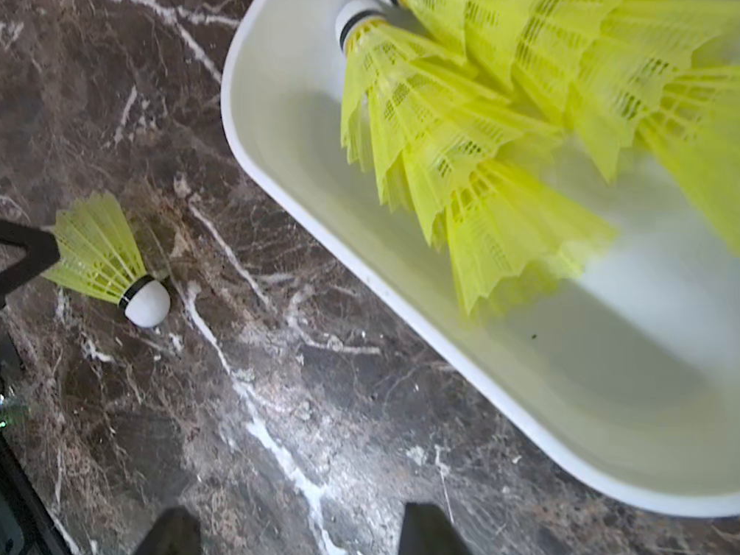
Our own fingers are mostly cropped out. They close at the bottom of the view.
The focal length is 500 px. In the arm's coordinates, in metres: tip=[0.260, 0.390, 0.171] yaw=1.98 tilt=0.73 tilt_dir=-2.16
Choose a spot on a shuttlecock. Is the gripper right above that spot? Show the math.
Shuttlecock: at (99, 268)
Where the gripper would land: (446, 405)
Error right in the picture ≈ -0.192 m
Error up in the picture ≈ 0.065 m
Picture right, in the arm's axes = (cos(yaw), sin(yaw)) = (cos(1.98), sin(1.98)) = (-0.398, 0.917)
Picture up, in the arm's axes = (-sin(yaw), cos(yaw)) = (-0.917, -0.398)
Move = error right × picture right + error up × picture up = -0.192 × (-0.398, 0.917) + 0.065 × (-0.917, -0.398) = (0.017, -0.202) m
Target = tip + move = (0.260, 0.390) + (0.017, -0.202) = (0.277, 0.188) m
Distance to move = √(0.017² + (-0.202)²) = 0.203 m
Lined up (within 0.02 m)? 0.203 ≥ 0.02, so no
